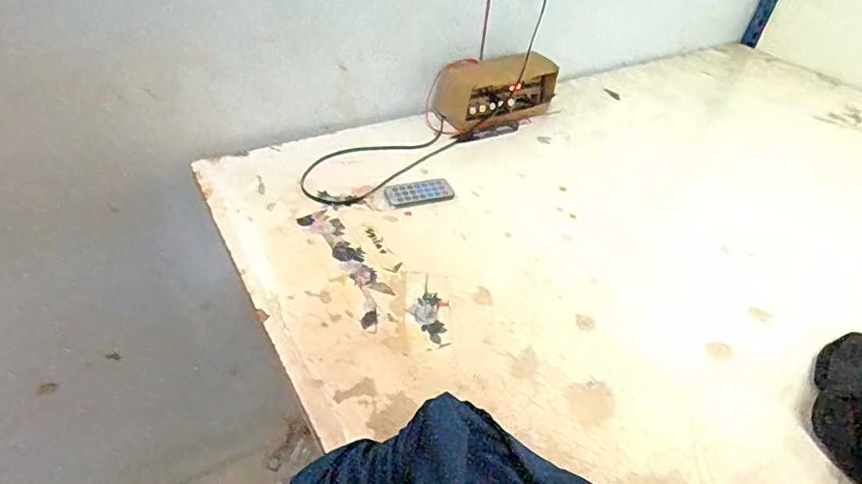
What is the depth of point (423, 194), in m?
0.651
